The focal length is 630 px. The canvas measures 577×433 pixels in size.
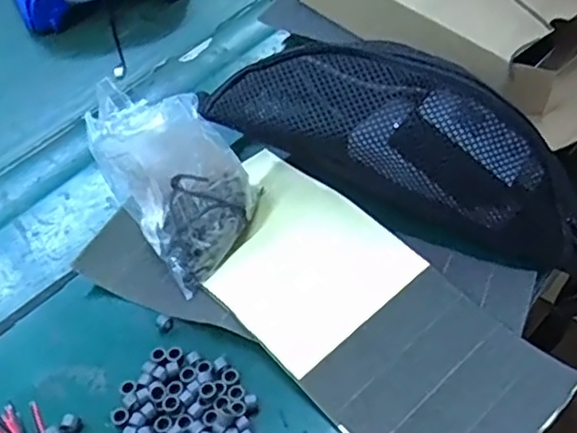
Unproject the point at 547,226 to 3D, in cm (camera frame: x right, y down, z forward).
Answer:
(17.3, 0.7, 41.5)

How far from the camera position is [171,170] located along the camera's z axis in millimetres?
426

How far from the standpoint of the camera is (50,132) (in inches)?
21.61

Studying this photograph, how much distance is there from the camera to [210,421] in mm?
370

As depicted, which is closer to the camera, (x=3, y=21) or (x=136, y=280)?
(x=136, y=280)

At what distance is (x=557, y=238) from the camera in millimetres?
416

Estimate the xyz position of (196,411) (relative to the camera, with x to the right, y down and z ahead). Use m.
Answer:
(-0.054, 0.114, 0.374)

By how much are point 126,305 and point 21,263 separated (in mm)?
90

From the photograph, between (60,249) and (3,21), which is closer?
(60,249)

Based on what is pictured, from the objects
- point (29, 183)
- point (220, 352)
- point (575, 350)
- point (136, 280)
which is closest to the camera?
point (220, 352)

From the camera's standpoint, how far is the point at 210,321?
0.415 metres

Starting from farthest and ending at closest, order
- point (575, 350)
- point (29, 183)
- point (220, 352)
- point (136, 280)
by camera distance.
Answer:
1. point (575, 350)
2. point (29, 183)
3. point (136, 280)
4. point (220, 352)

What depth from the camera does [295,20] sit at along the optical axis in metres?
0.598

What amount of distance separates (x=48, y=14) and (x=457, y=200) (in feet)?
1.473

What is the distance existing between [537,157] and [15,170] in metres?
0.400

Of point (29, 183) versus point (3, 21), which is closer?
point (29, 183)

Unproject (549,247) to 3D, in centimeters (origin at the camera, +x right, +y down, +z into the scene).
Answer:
(17.7, 2.1, 42.2)

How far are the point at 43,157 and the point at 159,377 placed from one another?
0.237 m

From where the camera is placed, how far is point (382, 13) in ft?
1.700

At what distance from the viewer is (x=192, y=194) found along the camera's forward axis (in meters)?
0.423

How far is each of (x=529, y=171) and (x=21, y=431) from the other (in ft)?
1.150

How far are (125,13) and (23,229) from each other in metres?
0.285

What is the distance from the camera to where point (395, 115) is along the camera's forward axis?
42.1cm
